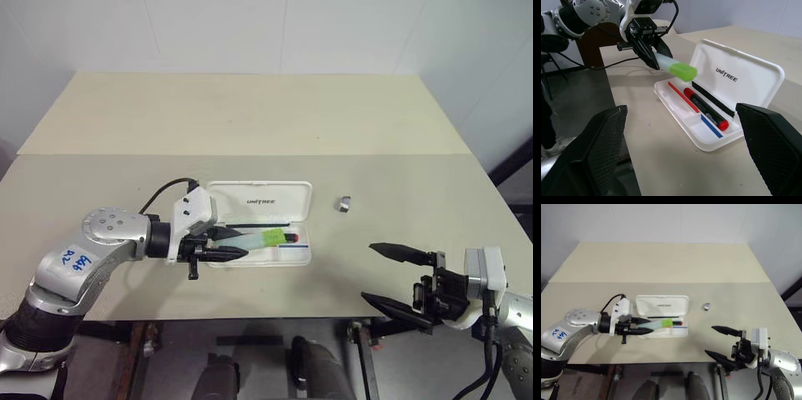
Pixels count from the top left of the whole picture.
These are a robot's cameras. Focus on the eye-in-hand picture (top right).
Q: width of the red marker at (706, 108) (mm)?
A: It's about 18mm across.
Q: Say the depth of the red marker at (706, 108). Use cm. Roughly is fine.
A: Estimated at 28cm.
